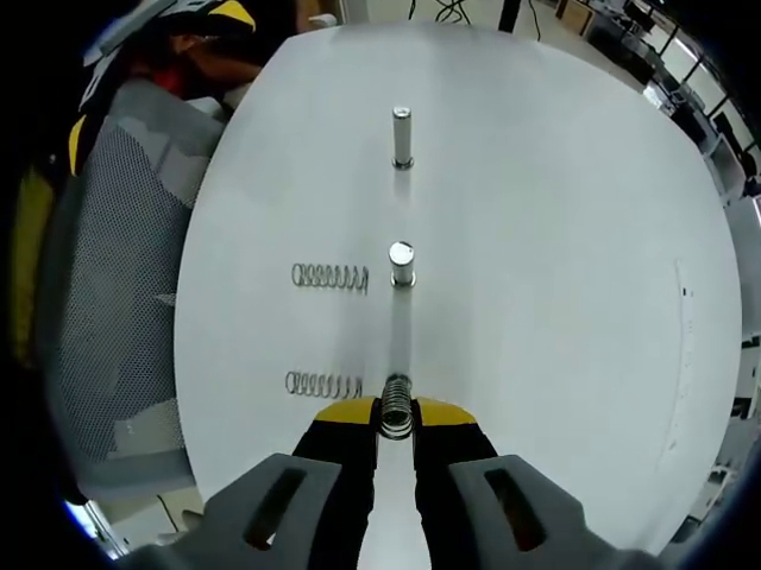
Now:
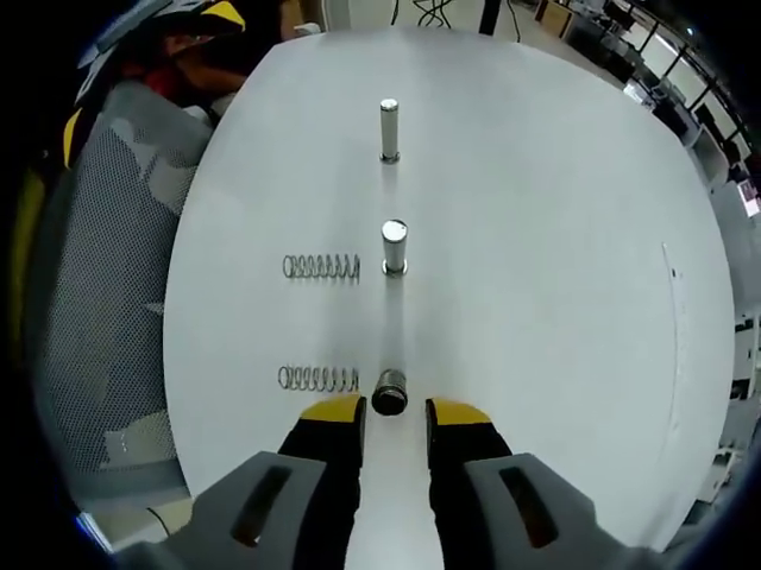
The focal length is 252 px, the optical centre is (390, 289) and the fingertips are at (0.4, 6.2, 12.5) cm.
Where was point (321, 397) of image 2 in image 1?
[326, 402]
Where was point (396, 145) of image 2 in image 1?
[409, 151]
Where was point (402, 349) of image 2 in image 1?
[409, 358]
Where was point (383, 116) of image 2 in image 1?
[396, 123]
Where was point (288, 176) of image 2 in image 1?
[299, 179]
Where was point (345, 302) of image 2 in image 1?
[353, 311]
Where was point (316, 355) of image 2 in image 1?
[324, 361]
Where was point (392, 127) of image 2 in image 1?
[405, 134]
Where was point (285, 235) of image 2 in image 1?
[295, 240]
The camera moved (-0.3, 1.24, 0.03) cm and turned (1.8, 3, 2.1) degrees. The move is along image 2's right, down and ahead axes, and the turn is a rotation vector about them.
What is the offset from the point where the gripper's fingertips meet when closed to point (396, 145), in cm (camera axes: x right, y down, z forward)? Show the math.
Same point in image 1: (409, 151)
Lens distortion: too large to triangulate
Depth by eye ≈ 17.0 cm
Right of the camera ≈ 0.5 cm
Down from the camera ≈ -11.0 cm
Offset = (right, down, depth) - fingertips = (0.5, -11.0, 17.0) - (0.4, 6.2, 12.5) = (0.1, -17.2, 4.5) cm
Between the fingers? no
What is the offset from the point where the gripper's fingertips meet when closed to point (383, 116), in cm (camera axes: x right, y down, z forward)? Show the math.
Same point in image 1: (396, 123)
Lens distortion: too large to triangulate
Depth by eye ≈ 14.0 cm
Right of the camera ≈ -0.5 cm
Down from the camera ≈ -11.6 cm
Offset = (right, down, depth) - fingertips = (-0.5, -11.6, 14.0) - (0.4, 6.2, 12.5) = (-0.9, -17.8, 1.5) cm
Between the fingers? no
